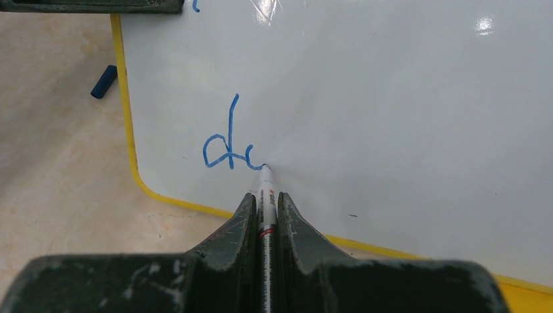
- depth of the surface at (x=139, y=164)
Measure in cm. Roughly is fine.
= 23
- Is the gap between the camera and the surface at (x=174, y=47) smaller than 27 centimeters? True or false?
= true
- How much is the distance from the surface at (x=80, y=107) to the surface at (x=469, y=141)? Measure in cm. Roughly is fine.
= 36
